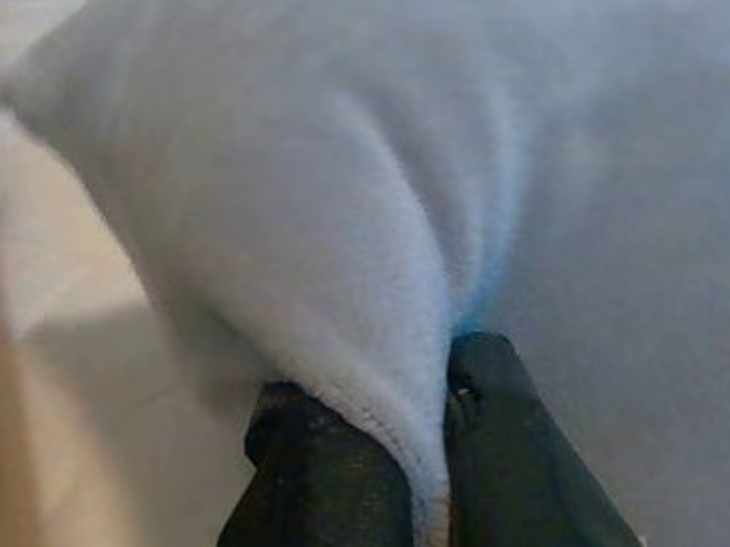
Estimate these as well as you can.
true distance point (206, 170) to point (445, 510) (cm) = 6
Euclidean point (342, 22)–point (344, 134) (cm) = 3
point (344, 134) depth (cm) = 10
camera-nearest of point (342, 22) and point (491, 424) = point (491, 424)
